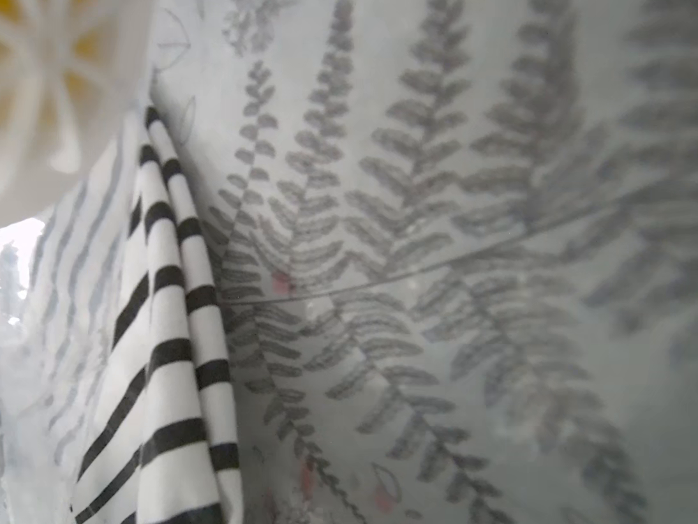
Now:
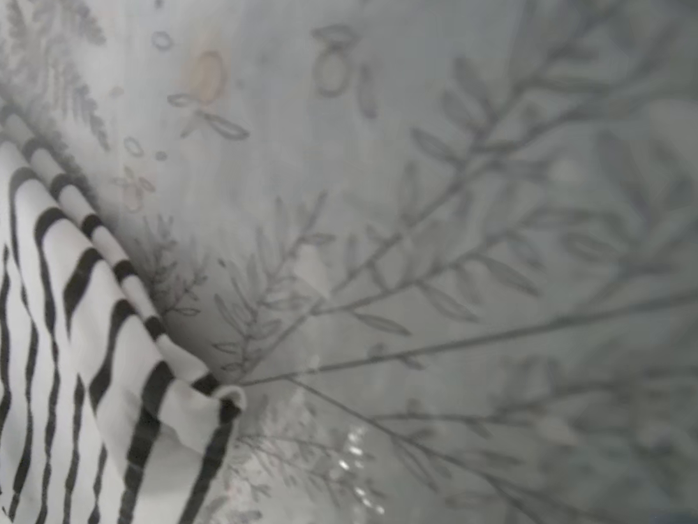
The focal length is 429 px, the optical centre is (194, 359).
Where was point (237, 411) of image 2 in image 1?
moved
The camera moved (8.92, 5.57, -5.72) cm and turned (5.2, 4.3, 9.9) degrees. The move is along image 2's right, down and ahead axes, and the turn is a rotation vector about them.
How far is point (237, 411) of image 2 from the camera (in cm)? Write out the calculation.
Match in image 1: it moved, so can't triangulate
Depth by eye ≈ 9.9 cm
